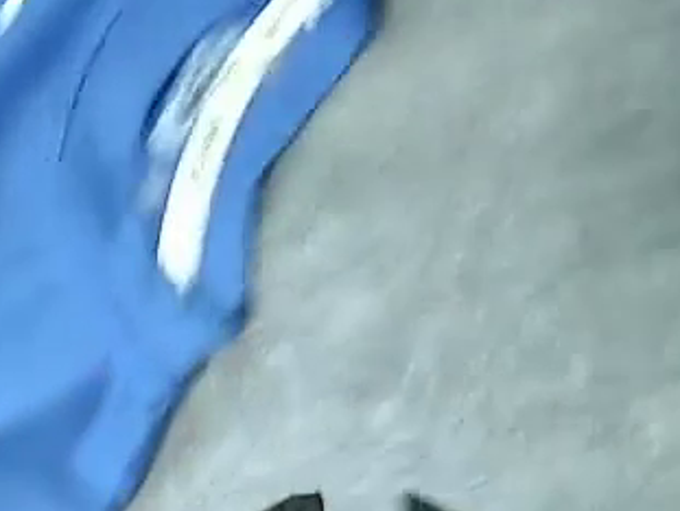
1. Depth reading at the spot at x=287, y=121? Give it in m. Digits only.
0.227
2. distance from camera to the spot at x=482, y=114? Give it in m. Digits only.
0.222
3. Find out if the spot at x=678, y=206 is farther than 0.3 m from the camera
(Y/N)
N
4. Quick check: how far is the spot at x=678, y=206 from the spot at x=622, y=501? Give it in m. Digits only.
0.067
